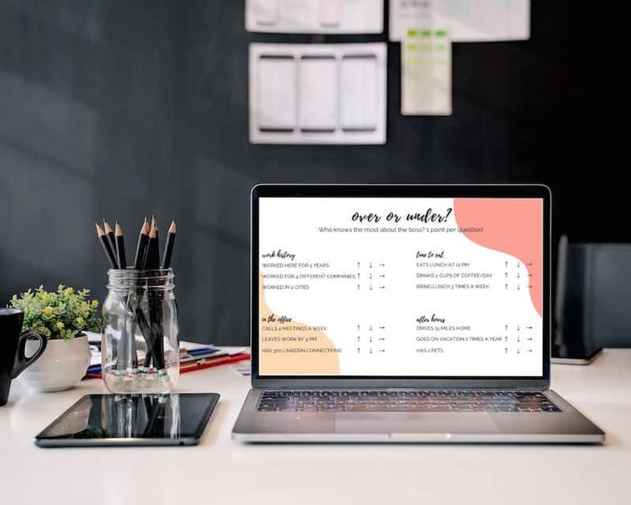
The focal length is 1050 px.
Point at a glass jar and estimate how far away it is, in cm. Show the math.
Pixel: (140, 332)
Edges: (140, 392), (141, 270)
Span in the image = √((141 − 140)² + (392 − 270)²) = 122 px
Physical span ≈ 12.5 cm
Distance = focal length × physical span ÷ span in the image = 1050 × 12.5 ÷ 122 = 107.6 cm
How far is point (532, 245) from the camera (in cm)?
106.8
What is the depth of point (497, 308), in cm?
106.5
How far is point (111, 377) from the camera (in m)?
1.07
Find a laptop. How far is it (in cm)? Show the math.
Pixel: (403, 316)
Edges: (253, 298), (549, 334)
Span in the image = √((549 − 253)² + (334 − 298)²) = 298 px
Physical span ≈ 30.2 cm
Distance = focal length × physical span ÷ span in the image = 1050 × 30.2 ÷ 298 = 106.4 cm
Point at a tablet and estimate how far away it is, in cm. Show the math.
Pixel: (130, 420)
Edges: (36, 437), (213, 410)
Span in the image = √((213 − 36)² + (437 − 410)²) = 179 px
Physical span ≈ 16.3 cm
Distance = focal length × physical span ÷ span in the image = 1050 × 16.3 ÷ 179 = 95.6 cm
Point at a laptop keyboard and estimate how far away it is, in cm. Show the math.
Pixel: (404, 401)
Edges: (260, 401), (559, 409)
Span in the image = √((559 − 260)² + (409 − 401)²) = 299 px
Physical span ≈ 28.7 cm
Distance = focal length × physical span ÷ span in the image = 1050 × 28.7 ÷ 299 = 100.8 cm
